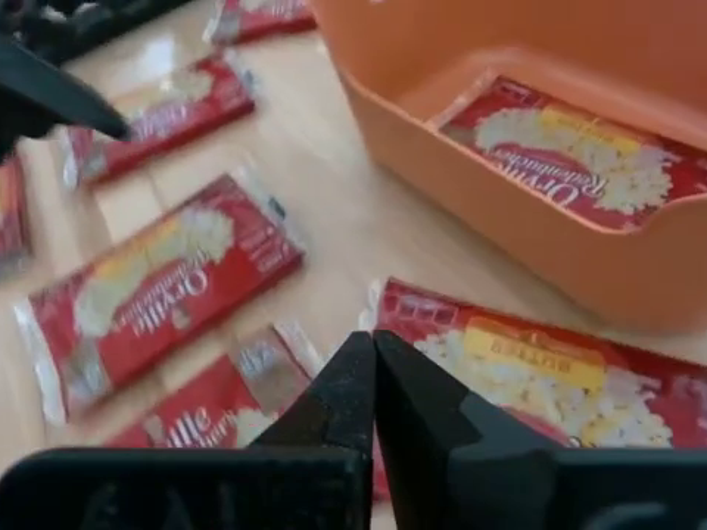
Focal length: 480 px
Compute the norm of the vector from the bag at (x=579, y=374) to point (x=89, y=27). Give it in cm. Looks like 57.1 cm.
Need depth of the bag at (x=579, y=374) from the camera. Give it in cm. 22.8 cm from the camera.
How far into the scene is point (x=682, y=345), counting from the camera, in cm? About 22.9 cm.
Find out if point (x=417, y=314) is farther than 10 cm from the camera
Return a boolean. True
